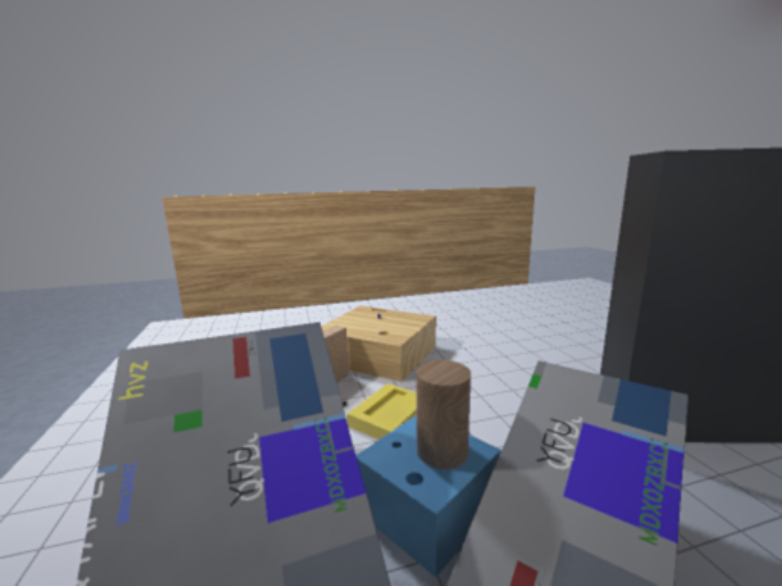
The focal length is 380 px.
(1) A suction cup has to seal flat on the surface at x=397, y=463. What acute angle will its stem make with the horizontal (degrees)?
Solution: 90
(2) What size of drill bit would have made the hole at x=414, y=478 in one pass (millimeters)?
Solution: 11
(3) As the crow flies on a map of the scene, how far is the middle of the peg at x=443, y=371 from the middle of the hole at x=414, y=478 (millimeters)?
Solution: 33
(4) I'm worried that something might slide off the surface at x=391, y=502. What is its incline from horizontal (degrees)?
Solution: 90
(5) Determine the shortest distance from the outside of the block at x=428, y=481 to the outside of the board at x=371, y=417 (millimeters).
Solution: 31
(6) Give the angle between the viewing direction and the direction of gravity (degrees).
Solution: 74
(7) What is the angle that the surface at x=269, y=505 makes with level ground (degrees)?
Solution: 29
